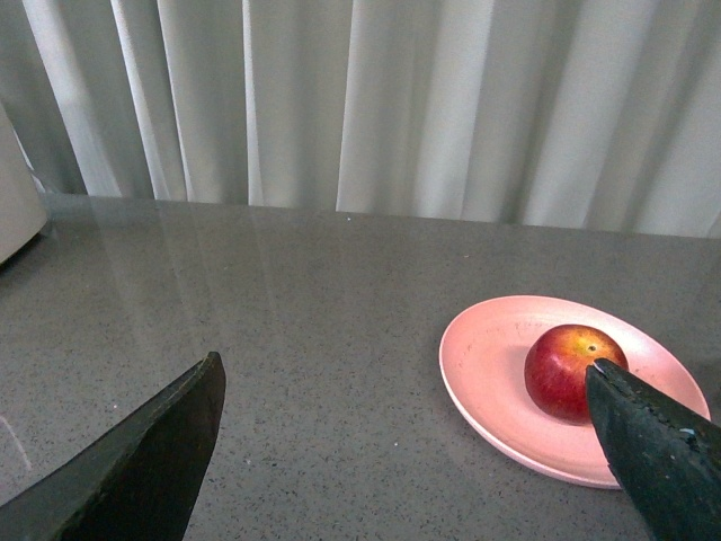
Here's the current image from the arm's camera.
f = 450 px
Measured from the camera, the closer of pixel <347, 232> and pixel <587, 503> is pixel <587, 503>.
From pixel <397, 58> to pixel <107, 397> it is 537 mm.
In the comparison between pixel <107, 397> and pixel <397, 58>, the closer to the camera is pixel <107, 397>.
The estimated depth of pixel <171, 153> from the camera is 738 mm.
Relative to the camera, pixel <430, 249> sits at a depth of 648 mm.
The z-distance from the camera to pixel <237, 386> is 417 mm.
